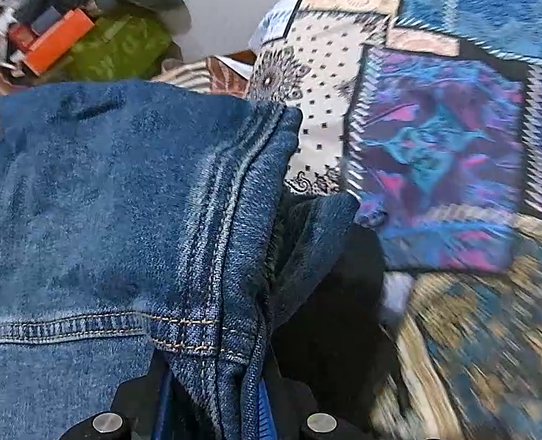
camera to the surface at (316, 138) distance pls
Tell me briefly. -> About 0.388 m from the camera.
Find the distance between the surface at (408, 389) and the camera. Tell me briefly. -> About 0.207 m from the camera.
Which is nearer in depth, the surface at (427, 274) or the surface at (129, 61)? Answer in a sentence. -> The surface at (427, 274) is in front.
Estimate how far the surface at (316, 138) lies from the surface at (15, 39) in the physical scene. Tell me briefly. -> Best guess: 1.378 m.
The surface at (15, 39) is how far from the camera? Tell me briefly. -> About 1.106 m.
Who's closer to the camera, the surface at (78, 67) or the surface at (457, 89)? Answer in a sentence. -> I'd say the surface at (457, 89).
